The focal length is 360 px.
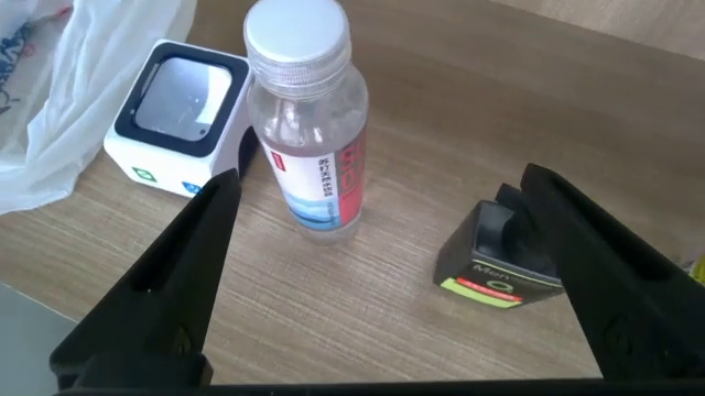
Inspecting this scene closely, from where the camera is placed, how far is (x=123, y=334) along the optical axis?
0.07 metres

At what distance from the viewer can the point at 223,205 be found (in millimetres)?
107

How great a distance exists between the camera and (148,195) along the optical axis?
31.3 centimetres

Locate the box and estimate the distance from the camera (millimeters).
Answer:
(501, 259), 192 millimeters

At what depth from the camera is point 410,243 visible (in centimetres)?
29.6

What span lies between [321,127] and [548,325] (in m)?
0.24

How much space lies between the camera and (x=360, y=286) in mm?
284

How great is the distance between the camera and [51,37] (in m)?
0.39

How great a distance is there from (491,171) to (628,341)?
256mm

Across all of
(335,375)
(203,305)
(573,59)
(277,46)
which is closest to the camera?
(203,305)

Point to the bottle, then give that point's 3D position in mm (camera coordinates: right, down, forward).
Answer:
[308, 121], at (-19, -32, 151)

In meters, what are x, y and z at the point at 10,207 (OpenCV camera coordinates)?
(-0.281, 0.009, 0.289)

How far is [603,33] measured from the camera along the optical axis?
0.37 metres

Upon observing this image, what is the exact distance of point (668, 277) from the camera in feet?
0.25

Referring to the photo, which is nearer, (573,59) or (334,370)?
(334,370)

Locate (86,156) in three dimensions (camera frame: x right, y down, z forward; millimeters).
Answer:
(-239, -36, 315)

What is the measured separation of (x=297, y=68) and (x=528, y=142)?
0.880 feet

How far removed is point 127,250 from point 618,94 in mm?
468

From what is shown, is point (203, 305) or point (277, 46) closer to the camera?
point (203, 305)
